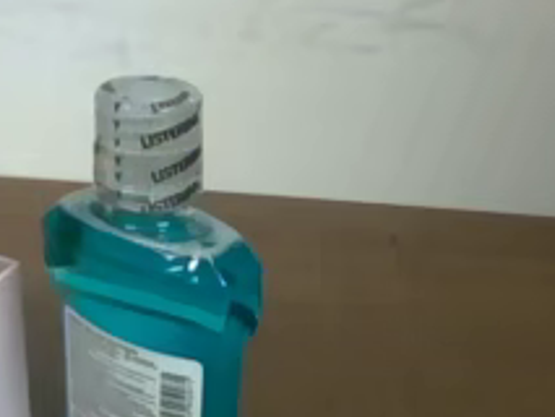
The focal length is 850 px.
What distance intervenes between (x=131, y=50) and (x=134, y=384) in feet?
1.185

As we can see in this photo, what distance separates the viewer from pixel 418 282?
534mm

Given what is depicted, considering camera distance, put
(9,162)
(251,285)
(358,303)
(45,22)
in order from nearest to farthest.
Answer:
1. (251,285)
2. (358,303)
3. (45,22)
4. (9,162)

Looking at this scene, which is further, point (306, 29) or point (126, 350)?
point (306, 29)

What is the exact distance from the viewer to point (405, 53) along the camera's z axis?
595mm

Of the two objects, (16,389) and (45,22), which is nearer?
(16,389)

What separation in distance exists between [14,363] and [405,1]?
1.221ft

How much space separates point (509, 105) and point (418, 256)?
0.136m

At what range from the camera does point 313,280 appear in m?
0.524

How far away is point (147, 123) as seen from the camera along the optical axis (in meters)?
0.242

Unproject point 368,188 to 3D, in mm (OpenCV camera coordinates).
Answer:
(68, -13, 638)

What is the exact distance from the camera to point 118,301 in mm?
261

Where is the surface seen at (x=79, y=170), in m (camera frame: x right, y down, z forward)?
(-0.146, -0.027, 0.625)

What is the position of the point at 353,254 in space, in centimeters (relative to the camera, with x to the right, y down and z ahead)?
(5.0, 3.1, 56.0)

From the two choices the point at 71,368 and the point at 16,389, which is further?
the point at 16,389

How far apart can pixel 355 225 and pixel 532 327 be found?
0.156 meters

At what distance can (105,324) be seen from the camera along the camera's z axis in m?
0.267

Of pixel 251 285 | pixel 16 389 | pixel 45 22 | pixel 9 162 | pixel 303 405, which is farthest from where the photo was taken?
pixel 9 162

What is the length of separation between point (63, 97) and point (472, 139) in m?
0.295

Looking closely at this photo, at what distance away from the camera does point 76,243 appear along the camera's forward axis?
0.264 metres

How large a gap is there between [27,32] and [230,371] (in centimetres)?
38.8

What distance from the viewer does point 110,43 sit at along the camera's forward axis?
1.925 ft

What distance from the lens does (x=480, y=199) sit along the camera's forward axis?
645mm
